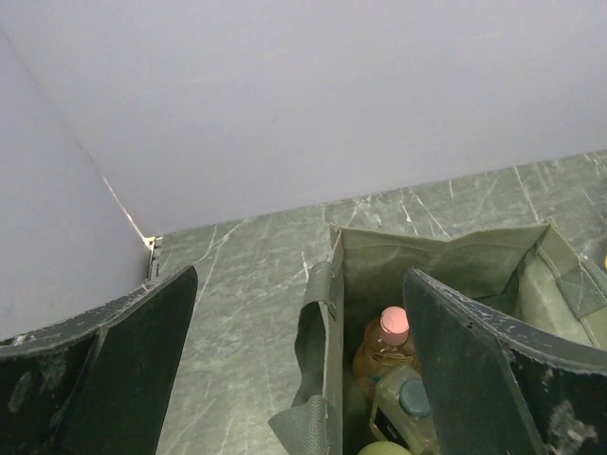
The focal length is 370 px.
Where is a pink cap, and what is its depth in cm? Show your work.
Position in the image: (395, 322)
Edge pixels: (395, 306), (395, 345)
Span in pixels = 345 - 306 = 39 px
Real span ≈ 4.1 cm
Distance from the camera = focal length * real span / span in pixels = 370 * 4.1 / 39 = 38.9 cm
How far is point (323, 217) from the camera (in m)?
0.766
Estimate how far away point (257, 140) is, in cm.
66.0
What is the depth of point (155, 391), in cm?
11.4
